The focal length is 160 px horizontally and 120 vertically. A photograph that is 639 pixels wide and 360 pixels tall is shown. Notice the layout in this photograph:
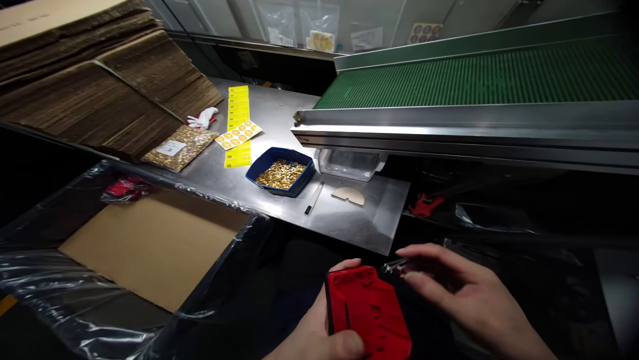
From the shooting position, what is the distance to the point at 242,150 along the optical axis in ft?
1.895

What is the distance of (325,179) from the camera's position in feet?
1.703

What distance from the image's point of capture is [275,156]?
52.6cm

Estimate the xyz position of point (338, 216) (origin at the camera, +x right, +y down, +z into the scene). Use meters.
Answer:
(0.038, 0.140, 0.459)

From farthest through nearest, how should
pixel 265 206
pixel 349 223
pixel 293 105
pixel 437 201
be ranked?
pixel 293 105 → pixel 437 201 → pixel 265 206 → pixel 349 223

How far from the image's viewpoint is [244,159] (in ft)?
1.824

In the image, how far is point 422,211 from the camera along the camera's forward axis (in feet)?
1.720

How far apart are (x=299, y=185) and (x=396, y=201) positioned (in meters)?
0.293

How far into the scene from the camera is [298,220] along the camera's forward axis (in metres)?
0.460

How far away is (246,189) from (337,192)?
0.297 metres

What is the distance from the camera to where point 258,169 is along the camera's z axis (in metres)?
0.481

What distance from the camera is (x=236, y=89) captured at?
29.76 inches

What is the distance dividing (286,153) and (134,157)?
536mm

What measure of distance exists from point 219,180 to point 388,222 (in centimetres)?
55.3

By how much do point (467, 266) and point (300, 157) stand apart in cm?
44.4

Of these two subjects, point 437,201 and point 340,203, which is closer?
point 340,203

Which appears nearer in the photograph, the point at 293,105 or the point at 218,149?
the point at 218,149

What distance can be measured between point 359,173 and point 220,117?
0.697 meters

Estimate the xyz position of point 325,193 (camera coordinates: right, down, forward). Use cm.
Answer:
(-0.3, 5.6, 49.0)

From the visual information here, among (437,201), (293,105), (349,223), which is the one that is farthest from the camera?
(293,105)

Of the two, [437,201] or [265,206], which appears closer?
[265,206]

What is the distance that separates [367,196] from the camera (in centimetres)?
48.5

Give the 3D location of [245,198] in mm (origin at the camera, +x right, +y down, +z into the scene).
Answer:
(-257, 78, 506)
